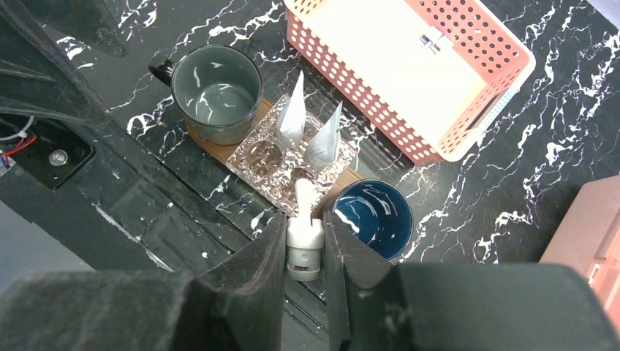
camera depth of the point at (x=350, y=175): 0.418 m
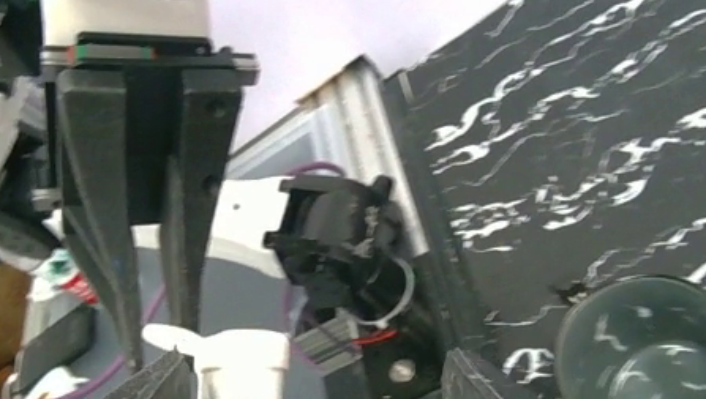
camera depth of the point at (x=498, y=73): 0.673 m
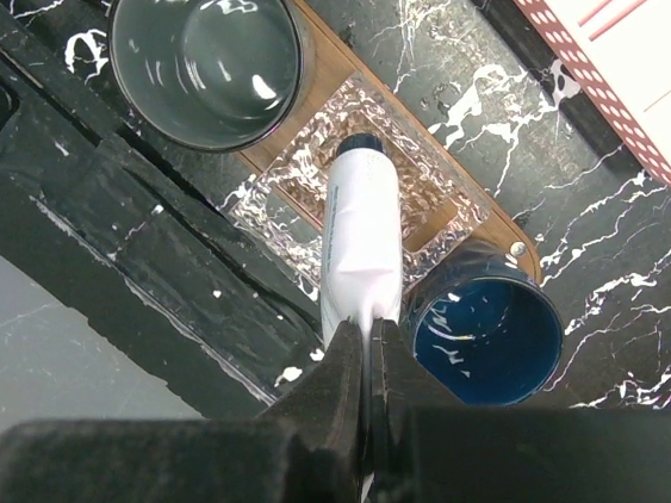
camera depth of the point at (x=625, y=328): 0.399 m
